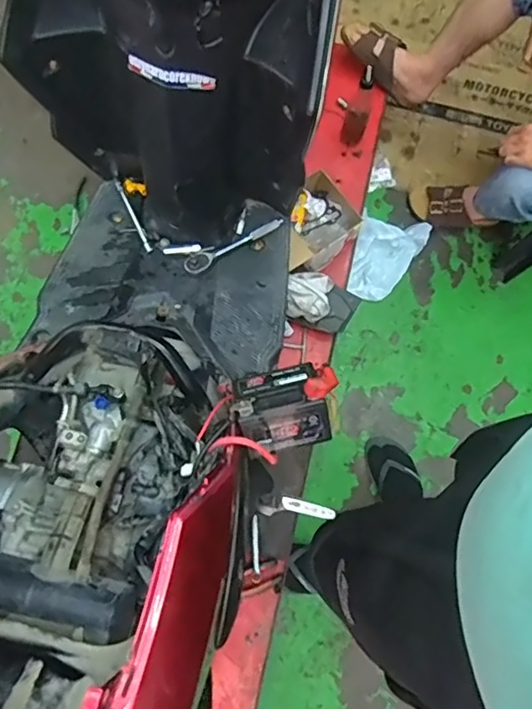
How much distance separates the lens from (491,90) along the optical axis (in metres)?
1.511

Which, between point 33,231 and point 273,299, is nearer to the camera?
point 273,299

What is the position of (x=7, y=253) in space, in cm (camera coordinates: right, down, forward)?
(-67.2, -26.2, 141.0)

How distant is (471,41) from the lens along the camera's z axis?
116.2 cm

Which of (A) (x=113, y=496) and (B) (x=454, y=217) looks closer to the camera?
(A) (x=113, y=496)

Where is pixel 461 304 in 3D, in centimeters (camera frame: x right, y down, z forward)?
(50.3, -12.8, 140.3)

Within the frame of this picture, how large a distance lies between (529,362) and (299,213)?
70.4 cm

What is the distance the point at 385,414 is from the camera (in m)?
1.315

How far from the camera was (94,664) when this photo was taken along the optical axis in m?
0.466

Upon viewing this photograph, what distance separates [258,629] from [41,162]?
4.212 feet

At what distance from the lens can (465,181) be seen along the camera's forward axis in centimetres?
144.6

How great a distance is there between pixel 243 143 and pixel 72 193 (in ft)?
2.705

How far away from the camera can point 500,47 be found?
150.3 centimetres

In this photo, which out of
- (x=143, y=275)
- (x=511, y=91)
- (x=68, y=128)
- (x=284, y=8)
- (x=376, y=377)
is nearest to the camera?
(x=284, y=8)

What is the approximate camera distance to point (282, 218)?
0.987m

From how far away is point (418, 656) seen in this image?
20.89 inches

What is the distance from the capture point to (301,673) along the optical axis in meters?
1.194

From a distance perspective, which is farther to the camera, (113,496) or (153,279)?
(153,279)

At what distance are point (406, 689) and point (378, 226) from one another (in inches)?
40.53

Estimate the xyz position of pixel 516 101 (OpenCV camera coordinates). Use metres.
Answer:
(0.700, -0.706, 1.517)

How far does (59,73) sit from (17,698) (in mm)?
715

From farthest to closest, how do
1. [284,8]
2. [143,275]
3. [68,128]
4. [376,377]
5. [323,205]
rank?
[376,377] > [323,205] > [143,275] > [68,128] > [284,8]

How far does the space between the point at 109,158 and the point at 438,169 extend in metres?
0.901
